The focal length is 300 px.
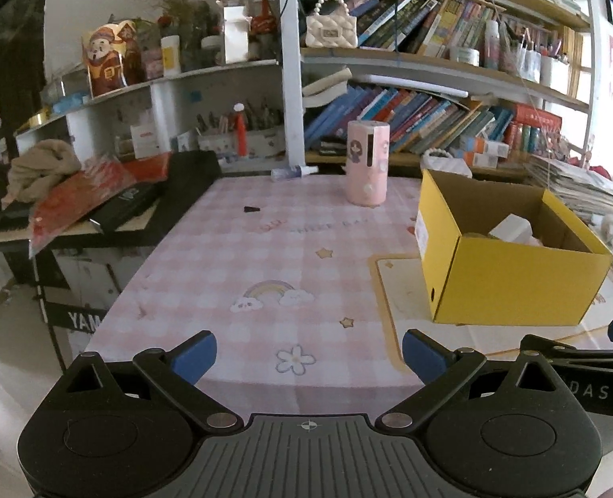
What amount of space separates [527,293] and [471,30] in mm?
755

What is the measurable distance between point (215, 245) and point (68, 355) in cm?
115.3

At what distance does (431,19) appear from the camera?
1.889 ft

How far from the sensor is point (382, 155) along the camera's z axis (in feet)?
1.764

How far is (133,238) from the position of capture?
0.539 m

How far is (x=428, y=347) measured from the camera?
0.357ft

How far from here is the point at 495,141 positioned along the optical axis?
0.718 metres

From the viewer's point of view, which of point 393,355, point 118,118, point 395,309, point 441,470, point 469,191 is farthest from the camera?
point 118,118

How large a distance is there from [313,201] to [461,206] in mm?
296

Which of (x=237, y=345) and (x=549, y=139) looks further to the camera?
(x=549, y=139)

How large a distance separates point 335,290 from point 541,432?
1.115ft

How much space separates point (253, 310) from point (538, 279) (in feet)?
1.107

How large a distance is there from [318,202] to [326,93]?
0.316 meters

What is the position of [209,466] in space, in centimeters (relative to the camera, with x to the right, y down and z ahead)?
(-1.9, 4.1, 4.4)

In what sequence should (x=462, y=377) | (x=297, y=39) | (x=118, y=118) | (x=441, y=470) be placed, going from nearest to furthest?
(x=441, y=470), (x=462, y=377), (x=297, y=39), (x=118, y=118)

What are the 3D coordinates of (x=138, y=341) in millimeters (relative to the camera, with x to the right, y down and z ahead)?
(-204, 109, 308)

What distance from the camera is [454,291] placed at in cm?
29.2

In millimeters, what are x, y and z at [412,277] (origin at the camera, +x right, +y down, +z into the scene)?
(146, 39, 394)

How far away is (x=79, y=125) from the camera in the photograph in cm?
79.3

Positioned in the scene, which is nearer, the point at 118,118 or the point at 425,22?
the point at 425,22

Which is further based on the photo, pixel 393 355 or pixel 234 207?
pixel 234 207

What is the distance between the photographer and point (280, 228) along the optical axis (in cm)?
52.0

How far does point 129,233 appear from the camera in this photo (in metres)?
0.536
